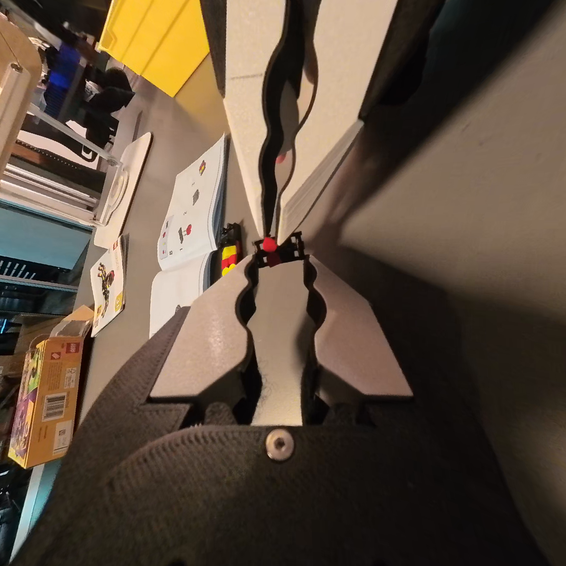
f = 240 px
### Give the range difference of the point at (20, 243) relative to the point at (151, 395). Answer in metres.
3.285 metres.

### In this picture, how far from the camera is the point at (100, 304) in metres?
0.382 metres.

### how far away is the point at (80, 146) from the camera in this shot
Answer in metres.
2.522 metres.

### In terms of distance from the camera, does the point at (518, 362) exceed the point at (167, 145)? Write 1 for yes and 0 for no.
0

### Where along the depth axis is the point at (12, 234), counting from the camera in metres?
3.220 metres.

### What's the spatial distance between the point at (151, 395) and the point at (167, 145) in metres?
0.422 metres.

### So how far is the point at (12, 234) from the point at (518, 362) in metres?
4.941 metres.

